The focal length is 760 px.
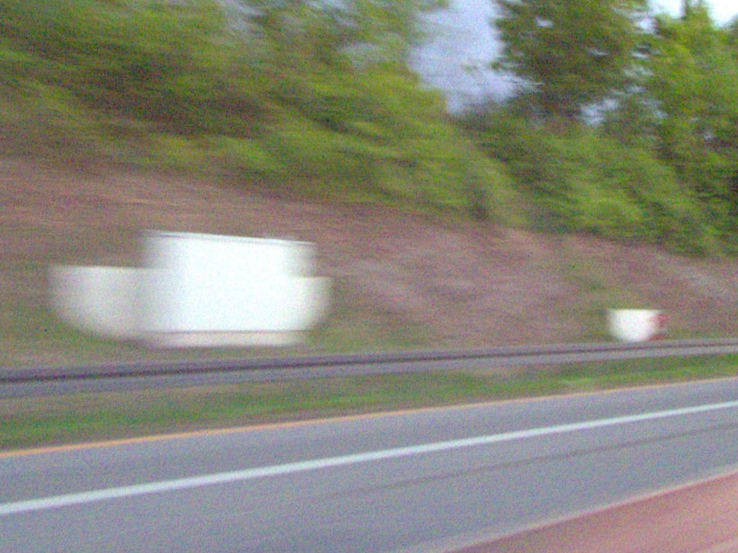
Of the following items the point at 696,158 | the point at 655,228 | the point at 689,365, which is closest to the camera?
the point at 689,365

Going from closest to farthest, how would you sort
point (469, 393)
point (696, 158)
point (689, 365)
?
point (469, 393) → point (689, 365) → point (696, 158)

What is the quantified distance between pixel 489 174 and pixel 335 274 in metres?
7.91

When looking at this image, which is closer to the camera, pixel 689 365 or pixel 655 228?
pixel 689 365

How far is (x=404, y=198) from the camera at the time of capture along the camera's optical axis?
74.2 feet

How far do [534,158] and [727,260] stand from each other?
9.49m

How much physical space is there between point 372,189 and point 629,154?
14050mm

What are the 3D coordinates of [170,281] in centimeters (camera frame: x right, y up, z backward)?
(-332, -10, -1347)

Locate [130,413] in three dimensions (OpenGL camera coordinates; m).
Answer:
(-3.00, -1.69, -10.10)

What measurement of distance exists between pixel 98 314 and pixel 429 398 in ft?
22.3

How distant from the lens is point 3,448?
8107 millimetres

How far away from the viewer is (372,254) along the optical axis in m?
19.2

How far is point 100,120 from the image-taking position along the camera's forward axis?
20498 millimetres

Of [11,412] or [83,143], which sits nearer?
[11,412]

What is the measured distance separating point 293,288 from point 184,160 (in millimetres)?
6574

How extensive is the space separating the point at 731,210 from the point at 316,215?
73.0 feet

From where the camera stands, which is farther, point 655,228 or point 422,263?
point 655,228

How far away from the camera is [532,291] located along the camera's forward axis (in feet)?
68.2

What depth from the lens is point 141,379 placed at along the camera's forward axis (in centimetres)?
921

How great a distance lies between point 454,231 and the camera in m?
22.2

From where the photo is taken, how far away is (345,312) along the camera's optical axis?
56.0 ft

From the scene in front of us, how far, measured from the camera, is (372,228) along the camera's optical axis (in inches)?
795

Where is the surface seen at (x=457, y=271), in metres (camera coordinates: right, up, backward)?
(2.37, 0.14, -20.11)
